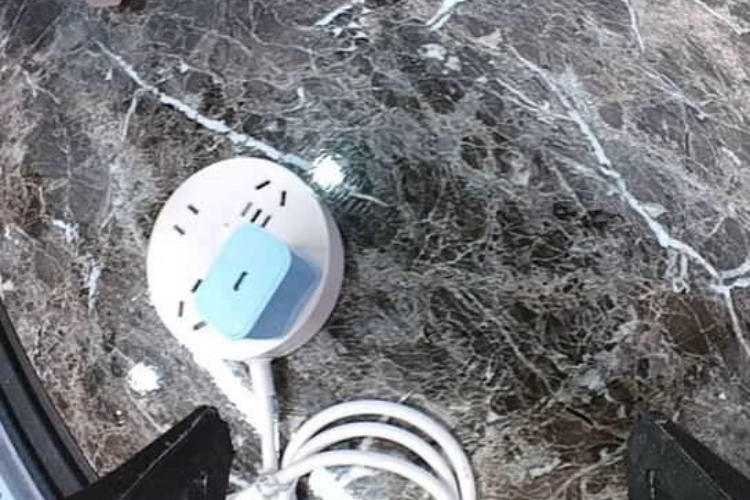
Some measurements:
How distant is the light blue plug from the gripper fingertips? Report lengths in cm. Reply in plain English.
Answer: Something like 9.5 centimeters.
